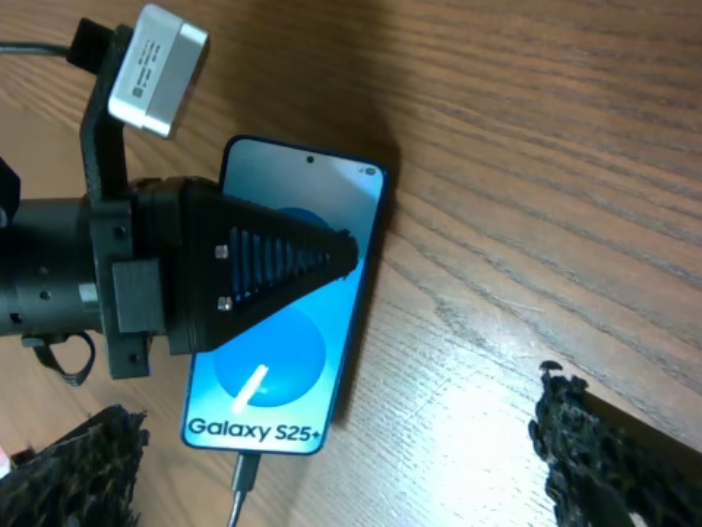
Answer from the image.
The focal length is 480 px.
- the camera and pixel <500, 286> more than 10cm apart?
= Yes.
